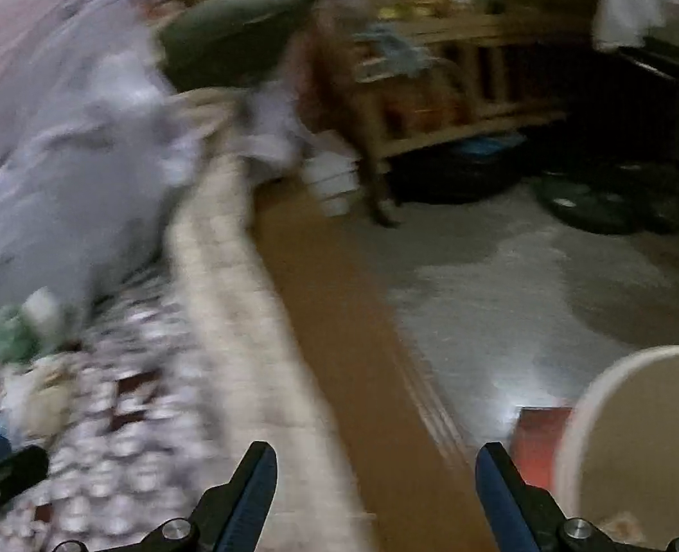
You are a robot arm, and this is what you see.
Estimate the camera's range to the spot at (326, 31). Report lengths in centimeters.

88.6

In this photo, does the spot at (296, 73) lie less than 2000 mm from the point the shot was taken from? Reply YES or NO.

YES

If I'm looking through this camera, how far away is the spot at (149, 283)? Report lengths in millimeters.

370

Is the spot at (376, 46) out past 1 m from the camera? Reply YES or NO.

NO

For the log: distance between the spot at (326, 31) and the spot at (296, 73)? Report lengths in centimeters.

43.2

